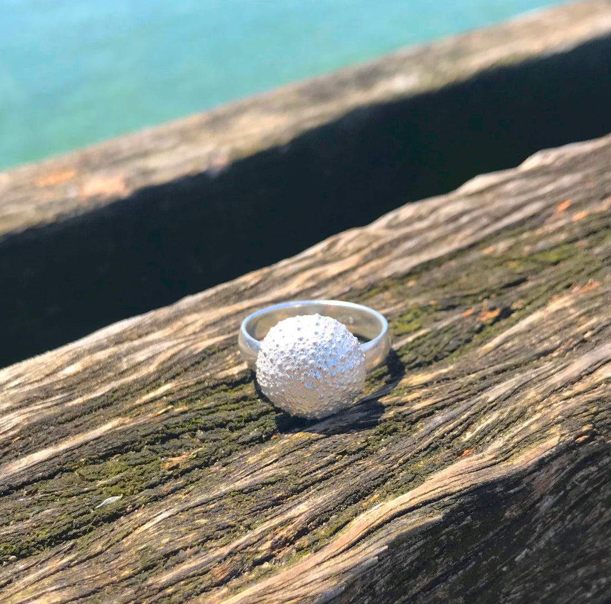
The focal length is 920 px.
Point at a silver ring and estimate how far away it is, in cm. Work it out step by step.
Position in the image: (313, 353)
Edge pixels: (245, 359), (389, 345)
Size in pixels = sqrt((389 - 245)**2 + (359 - 345)**2) = 145 px
Real size ~ 1.9 cm
Depth = focal length * real size / size in pixels = 920 * 1.9 / 145 = 12.1 cm
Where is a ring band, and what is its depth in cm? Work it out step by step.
Position in the image: (331, 309)
Edge pixels: (241, 324), (386, 328)
Size in pixels = sqrt((386 - 241)**2 + (328 - 324)**2) = 145 px
Real size ~ 2.1 cm
Depth = focal length * real size / size in pixels = 920 * 2.1 / 145 = 13.3 cm
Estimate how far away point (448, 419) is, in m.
0.118
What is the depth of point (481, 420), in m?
0.117
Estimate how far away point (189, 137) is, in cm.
17.9
